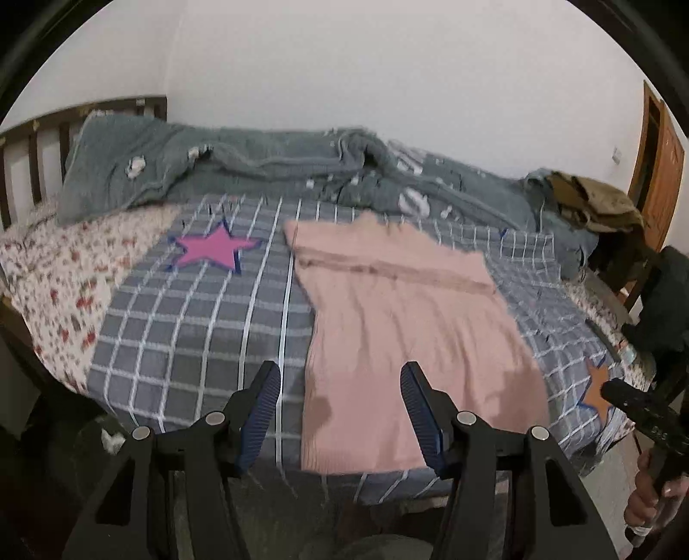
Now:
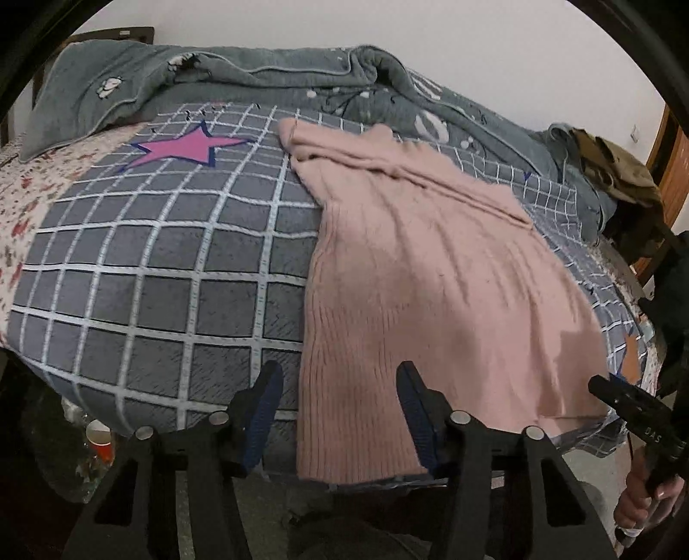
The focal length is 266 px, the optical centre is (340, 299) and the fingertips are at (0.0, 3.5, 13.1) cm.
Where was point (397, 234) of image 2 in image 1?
[364, 329]
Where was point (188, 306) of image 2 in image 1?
[237, 377]
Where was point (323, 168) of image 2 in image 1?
[316, 276]
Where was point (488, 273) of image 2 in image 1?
[430, 349]
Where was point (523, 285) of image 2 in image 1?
[460, 352]
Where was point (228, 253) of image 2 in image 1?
[259, 347]
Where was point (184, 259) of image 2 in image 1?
[232, 348]
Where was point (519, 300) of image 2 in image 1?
[455, 365]
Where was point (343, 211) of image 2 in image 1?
[328, 315]
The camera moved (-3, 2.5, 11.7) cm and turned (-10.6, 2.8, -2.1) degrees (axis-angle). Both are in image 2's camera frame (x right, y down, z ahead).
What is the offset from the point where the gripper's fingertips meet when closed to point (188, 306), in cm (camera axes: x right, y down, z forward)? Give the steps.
Same point in image 1: (237, 377)
Lens distortion: too large to triangulate
Estimated depth ≈ 13.9 cm
Right of the camera ≈ -9.0 cm
Down from the camera ≈ 0.4 cm
From the fingertips = (right, down, depth) - fingertips = (-9.0, 0.4, 13.9) - (0.0, 3.5, 13.1) = (-9.0, -3.1, 0.8) cm
Would closing now pinch that exact spot? no
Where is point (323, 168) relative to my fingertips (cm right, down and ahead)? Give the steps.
Same point in image 1: (316, 276)
Lens distortion: too large to triangulate
Estimated depth ≈ 23.6 cm
Right of the camera ≈ -1.7 cm
Down from the camera ≈ -12.8 cm
From the fingertips = (right, down, depth) - fingertips = (-1.7, -12.8, 23.6) - (0.0, 3.5, 13.1) = (-1.7, -16.3, 10.5) cm
Would closing now pinch that exact spot? no
